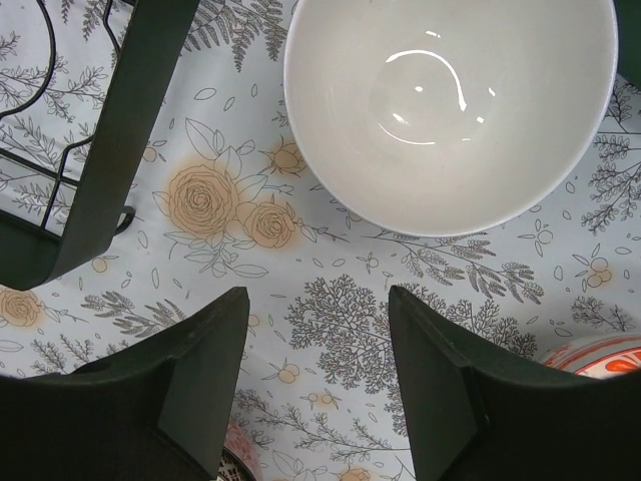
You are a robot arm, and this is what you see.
Query: Give me the range from the camera to point column 69, row 115.
Result: ~21.3 cm
Query: Range to point column 361, row 132?
Result: ~20.7 cm
Query: What distance is point column 235, row 145 from the camera at?
Result: ~21.3 cm
Query: Tell me how far into the scene point column 124, row 25 sits, measured from the camera.
Result: ~19.9 cm
Query: Which is nearer to the camera, would you say: point column 163, row 144 or point column 485, row 202?
Result: Point column 485, row 202
Query: So is point column 427, row 127 further from the camera than 42 cm, would you say? Return a boolean.
Result: False
